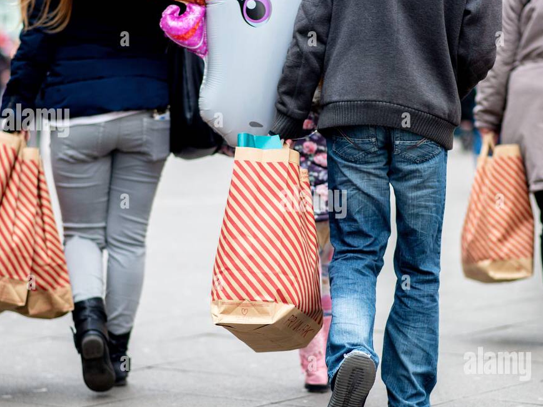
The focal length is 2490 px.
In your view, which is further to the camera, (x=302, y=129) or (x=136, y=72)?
(x=136, y=72)

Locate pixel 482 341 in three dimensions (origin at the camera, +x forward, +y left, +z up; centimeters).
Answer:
(1212, -103, -67)

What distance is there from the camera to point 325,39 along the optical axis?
8161 millimetres

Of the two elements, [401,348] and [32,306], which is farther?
[32,306]

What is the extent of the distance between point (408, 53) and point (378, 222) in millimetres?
599

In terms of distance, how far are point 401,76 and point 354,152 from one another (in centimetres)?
32

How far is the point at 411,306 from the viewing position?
8.38 metres

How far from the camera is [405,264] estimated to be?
8.43 m

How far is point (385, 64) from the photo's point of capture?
8.01 meters

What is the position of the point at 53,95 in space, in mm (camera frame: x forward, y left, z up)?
(9967, 871, 431)

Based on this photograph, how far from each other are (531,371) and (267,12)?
2.79 meters

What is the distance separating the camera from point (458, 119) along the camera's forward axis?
326 inches

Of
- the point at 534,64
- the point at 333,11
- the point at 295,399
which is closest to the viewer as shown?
the point at 333,11

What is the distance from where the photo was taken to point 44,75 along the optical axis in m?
10.1

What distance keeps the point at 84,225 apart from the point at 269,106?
6.30ft

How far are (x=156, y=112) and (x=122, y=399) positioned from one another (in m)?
1.18

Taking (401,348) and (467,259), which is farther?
(467,259)

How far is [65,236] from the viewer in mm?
10351

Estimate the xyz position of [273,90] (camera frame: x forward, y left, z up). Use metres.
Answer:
(8.47, -0.01, 0.38)

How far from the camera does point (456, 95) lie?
27.1ft

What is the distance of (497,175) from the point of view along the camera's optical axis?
11.9 m

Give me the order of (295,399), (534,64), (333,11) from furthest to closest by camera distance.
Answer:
(534,64)
(295,399)
(333,11)

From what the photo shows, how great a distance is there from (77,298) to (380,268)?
2006 millimetres
